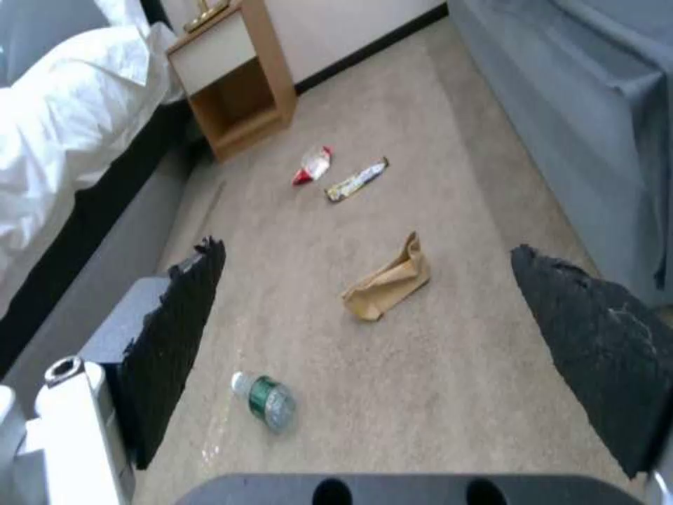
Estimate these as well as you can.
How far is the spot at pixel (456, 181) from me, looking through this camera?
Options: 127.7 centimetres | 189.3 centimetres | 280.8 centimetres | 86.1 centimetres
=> 86.1 centimetres
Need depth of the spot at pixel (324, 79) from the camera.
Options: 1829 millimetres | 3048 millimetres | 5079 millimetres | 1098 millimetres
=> 1829 millimetres
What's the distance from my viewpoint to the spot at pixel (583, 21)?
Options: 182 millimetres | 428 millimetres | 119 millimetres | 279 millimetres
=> 428 millimetres
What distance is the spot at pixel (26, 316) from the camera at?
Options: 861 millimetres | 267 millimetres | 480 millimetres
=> 861 millimetres
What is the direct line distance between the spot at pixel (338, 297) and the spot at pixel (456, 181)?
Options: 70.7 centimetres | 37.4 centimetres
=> 37.4 centimetres
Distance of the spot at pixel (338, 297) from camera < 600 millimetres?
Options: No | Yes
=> No
